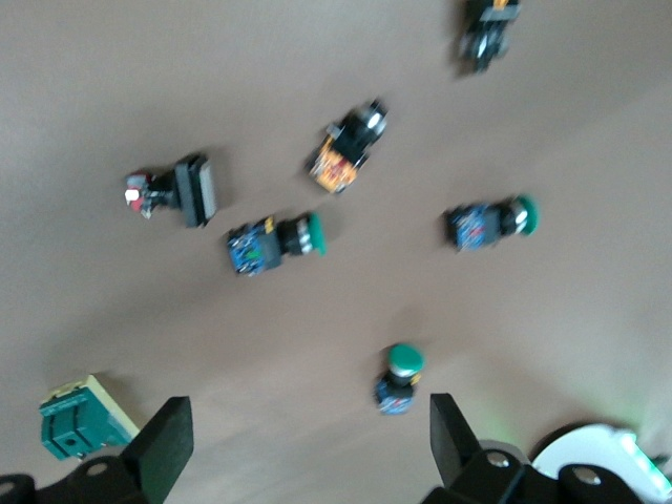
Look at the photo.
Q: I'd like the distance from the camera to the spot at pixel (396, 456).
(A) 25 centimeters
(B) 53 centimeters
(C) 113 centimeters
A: B
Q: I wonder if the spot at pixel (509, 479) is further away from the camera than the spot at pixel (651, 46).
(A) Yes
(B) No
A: B
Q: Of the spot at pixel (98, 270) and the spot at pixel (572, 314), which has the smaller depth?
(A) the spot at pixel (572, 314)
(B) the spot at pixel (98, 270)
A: B
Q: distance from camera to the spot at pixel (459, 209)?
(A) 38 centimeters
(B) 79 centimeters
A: A
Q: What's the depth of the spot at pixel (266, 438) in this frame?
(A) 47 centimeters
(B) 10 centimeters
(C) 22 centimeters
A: A
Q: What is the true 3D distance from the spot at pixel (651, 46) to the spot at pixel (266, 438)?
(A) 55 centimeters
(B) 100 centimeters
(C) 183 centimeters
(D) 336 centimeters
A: A
